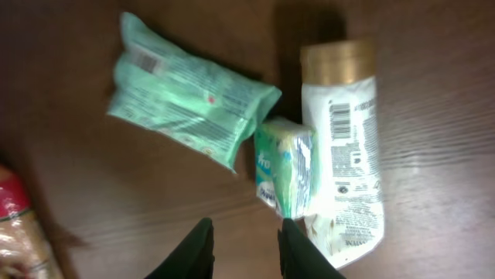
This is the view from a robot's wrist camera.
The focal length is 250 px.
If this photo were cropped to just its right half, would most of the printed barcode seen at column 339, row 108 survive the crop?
yes
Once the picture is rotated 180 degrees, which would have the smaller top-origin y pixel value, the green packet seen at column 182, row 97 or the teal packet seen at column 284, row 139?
the teal packet
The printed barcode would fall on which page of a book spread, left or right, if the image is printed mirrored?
left
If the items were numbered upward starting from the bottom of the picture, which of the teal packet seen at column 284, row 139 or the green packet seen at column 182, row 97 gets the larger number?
the green packet
